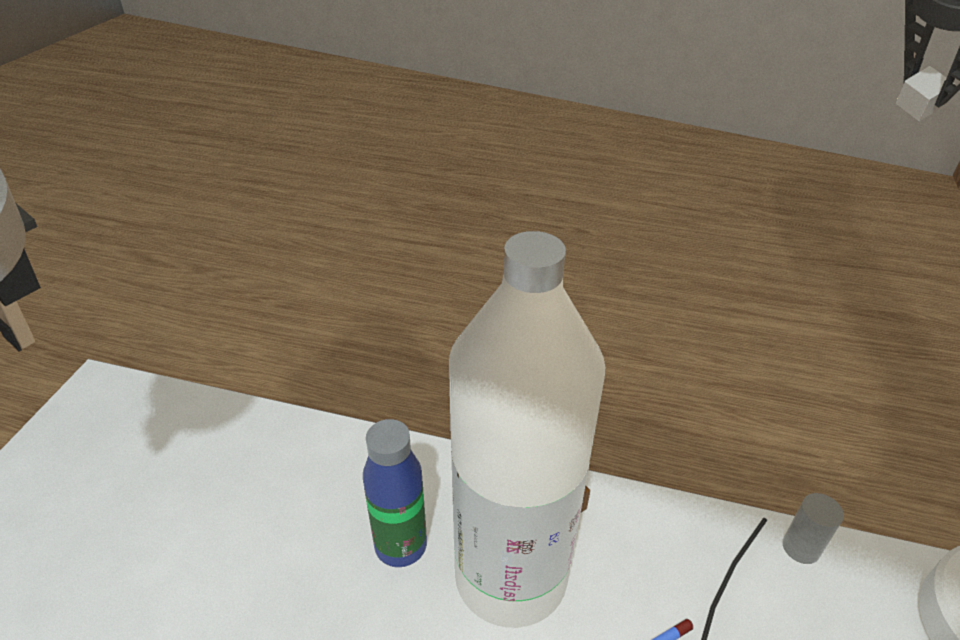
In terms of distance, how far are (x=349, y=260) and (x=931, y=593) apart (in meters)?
1.901

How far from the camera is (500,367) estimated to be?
1.212ft

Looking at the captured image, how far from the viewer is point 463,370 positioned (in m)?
0.387

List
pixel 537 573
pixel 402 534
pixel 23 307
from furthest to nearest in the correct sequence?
pixel 23 307 → pixel 402 534 → pixel 537 573

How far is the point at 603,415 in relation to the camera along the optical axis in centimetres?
177.3

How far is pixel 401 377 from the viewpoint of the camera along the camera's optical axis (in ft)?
6.112

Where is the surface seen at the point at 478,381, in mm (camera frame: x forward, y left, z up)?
(378, 1, -32)

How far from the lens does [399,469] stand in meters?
0.492

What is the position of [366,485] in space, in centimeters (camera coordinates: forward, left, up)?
(50.6, 8.0, -11.6)

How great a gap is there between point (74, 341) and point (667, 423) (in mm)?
1585

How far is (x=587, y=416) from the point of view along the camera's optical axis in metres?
0.391

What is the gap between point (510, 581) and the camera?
0.482 meters

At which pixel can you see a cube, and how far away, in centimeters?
(921, 93), 73.4 centimeters

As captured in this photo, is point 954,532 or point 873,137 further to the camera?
point 873,137

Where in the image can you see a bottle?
[394, 494]

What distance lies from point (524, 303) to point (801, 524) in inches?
13.25

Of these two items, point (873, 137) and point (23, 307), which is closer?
point (23, 307)

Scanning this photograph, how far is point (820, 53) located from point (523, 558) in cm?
267.1

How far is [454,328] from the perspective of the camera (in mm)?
2005
